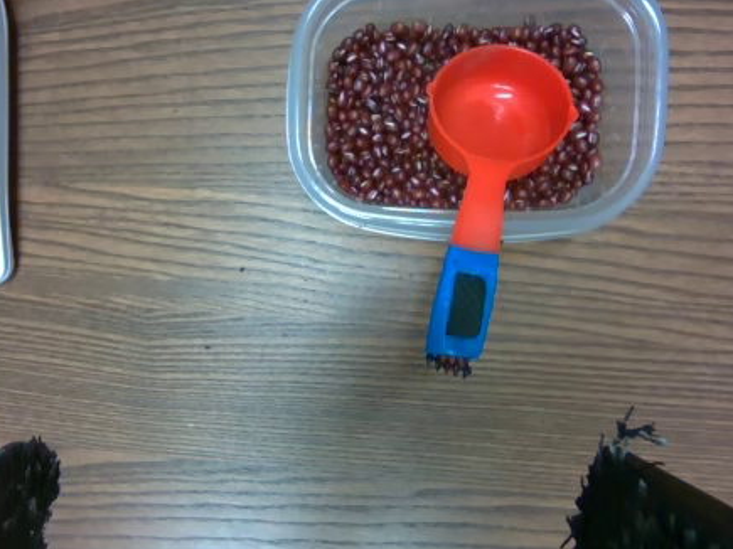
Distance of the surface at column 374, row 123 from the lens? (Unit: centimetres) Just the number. 28.1
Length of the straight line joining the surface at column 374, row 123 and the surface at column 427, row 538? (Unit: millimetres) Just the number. 236
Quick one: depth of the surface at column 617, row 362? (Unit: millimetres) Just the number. 313
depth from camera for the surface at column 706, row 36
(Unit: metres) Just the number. 0.304
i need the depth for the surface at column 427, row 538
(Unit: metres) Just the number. 0.321
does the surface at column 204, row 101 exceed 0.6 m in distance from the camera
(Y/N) N.
